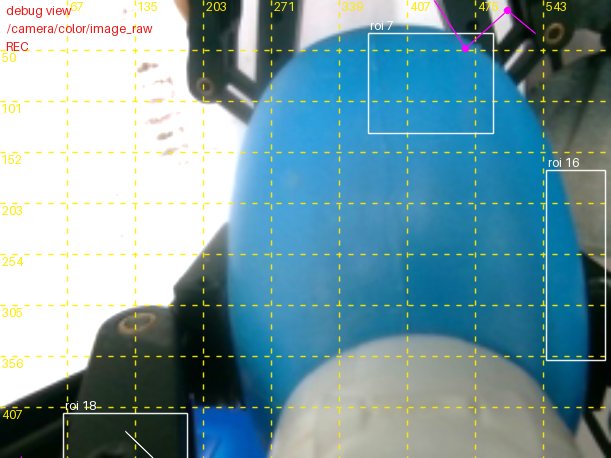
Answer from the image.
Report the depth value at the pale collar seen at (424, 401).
Approx. 48 millimeters.

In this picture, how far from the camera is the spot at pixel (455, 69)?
Approx. 71 millimeters.

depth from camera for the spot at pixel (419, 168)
Approx. 66 millimeters.

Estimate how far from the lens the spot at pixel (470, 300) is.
Approx. 62 millimeters.

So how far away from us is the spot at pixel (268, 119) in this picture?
Approx. 79 millimeters.

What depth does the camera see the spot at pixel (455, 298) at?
Approx. 62 millimeters.

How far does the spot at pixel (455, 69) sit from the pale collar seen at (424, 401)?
Approx. 56 millimeters.

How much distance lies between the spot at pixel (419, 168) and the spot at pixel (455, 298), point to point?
Approx. 21 millimeters.

